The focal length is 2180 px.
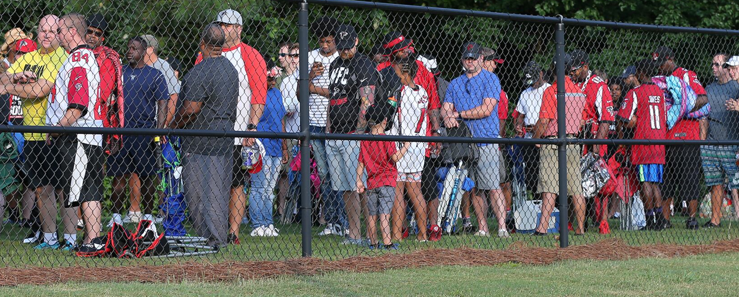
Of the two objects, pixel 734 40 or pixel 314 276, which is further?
pixel 734 40

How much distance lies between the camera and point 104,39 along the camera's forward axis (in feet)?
61.9

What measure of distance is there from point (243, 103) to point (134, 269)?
4066 mm

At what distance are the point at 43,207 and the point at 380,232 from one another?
415 cm

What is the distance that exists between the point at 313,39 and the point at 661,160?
3672 mm

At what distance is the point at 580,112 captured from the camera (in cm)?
2051

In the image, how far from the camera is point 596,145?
19.0 m

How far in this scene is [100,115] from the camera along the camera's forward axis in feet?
51.4

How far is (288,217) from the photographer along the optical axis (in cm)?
2270

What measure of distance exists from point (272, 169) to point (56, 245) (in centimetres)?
442

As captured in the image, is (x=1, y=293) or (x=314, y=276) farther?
(x=314, y=276)

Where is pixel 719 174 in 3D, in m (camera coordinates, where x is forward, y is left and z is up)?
(22.79, -3.66, -0.27)

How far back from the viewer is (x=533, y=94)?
20.8m

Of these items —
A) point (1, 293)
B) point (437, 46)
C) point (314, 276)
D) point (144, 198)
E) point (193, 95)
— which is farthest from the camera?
point (437, 46)

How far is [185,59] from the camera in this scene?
24808 mm

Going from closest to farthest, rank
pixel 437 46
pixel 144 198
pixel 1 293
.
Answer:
pixel 1 293, pixel 144 198, pixel 437 46

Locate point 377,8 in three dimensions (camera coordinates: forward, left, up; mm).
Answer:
(15060, -58, 964)

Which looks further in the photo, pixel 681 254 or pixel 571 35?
pixel 571 35

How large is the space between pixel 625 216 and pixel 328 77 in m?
4.71

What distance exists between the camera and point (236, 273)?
13.6 meters

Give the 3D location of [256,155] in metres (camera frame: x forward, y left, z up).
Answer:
(18.97, 0.98, -0.06)

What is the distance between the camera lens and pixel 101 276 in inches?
513

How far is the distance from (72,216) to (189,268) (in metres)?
3.17
